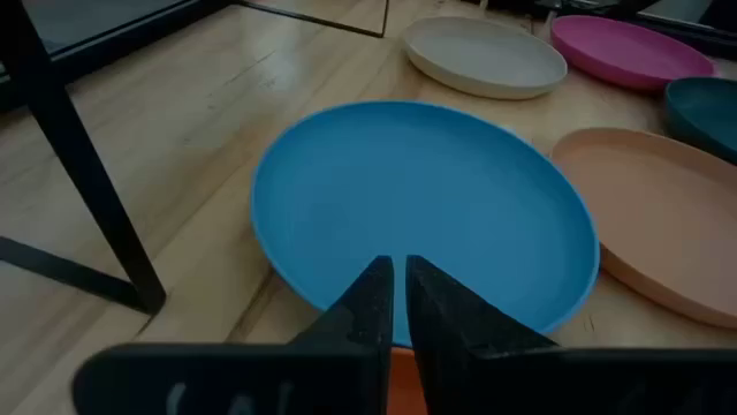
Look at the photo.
Find a blue plate. Give the pixel, then the depth in cm.
420,208, 25.4cm
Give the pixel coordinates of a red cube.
not in view
